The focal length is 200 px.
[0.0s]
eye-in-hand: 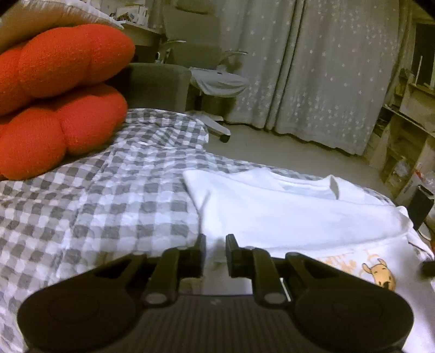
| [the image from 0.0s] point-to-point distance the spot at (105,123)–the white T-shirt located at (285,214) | 30.9 cm. |
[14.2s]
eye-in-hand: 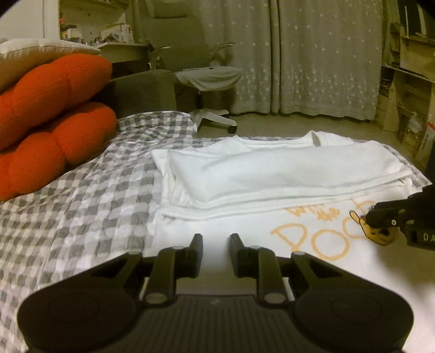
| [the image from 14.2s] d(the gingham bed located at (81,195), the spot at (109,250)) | 11.7 cm. |
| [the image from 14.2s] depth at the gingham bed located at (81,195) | 22.7 cm. |
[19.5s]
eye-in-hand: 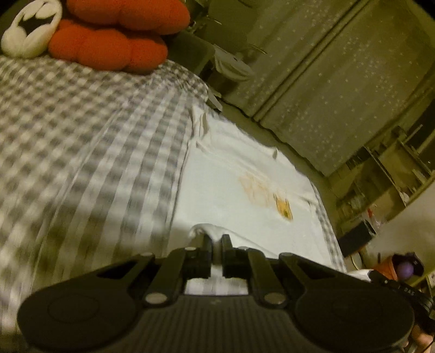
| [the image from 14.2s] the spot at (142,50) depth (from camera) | 114.4 cm. |
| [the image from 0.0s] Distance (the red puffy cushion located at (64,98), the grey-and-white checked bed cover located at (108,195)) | 20.8 cm. |
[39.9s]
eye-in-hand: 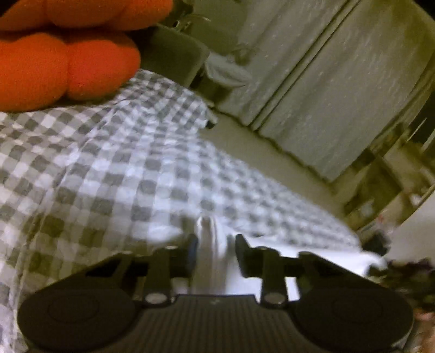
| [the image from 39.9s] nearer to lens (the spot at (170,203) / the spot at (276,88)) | The spot at (170,203). |
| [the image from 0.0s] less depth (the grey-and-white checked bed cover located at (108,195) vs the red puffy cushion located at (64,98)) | The grey-and-white checked bed cover. |
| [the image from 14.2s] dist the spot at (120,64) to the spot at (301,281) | 172.2 cm. |
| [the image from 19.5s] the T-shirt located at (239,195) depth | 32.9 cm. |
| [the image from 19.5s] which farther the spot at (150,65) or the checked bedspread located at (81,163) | The spot at (150,65). |
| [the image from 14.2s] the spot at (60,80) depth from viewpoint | 24.2 cm. |
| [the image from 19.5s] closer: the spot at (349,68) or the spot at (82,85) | The spot at (82,85). |
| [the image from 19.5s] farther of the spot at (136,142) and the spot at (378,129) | The spot at (378,129). |
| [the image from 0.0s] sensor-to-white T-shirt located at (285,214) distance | 23.7 cm. |
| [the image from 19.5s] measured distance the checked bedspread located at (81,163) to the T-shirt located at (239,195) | 23.8 cm. |
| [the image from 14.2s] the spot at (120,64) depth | 122.6 cm. |
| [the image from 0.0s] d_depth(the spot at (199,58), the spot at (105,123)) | 93.2 cm. |
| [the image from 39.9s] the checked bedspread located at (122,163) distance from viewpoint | 18.2 cm. |
